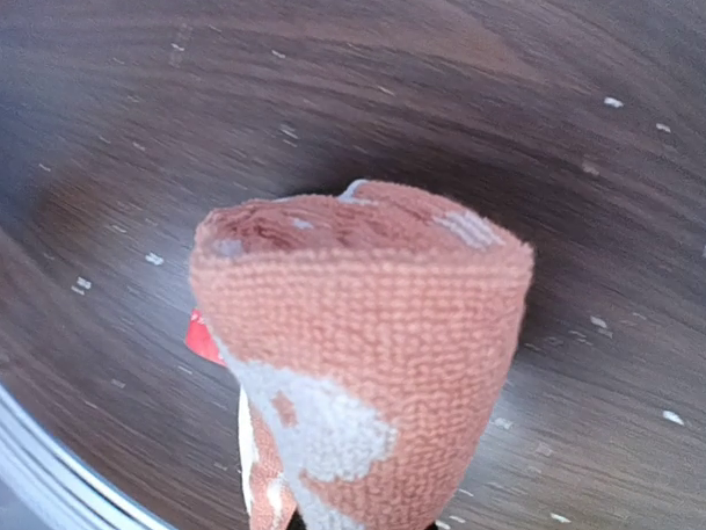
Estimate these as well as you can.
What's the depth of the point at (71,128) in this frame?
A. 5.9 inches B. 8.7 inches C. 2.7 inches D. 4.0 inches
A
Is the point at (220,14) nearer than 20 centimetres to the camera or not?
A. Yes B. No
A
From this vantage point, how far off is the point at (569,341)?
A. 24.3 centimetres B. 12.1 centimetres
B
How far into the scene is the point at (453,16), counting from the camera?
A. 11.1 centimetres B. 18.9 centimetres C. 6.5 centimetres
A
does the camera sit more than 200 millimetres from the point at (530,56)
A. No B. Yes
A
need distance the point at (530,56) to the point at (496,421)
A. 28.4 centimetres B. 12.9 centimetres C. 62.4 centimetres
B
